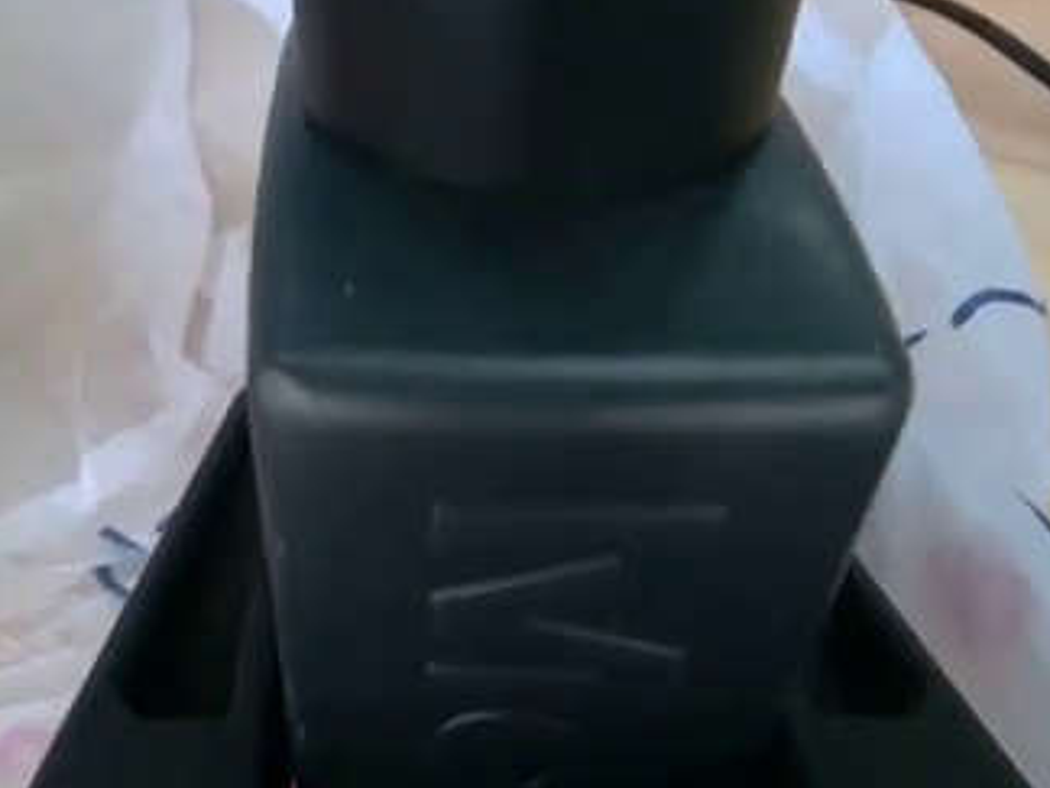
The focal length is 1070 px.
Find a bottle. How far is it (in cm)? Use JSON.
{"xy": [584, 377], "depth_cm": 5.3}
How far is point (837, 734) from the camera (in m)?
0.077
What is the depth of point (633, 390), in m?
0.053
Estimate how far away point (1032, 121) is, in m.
0.301
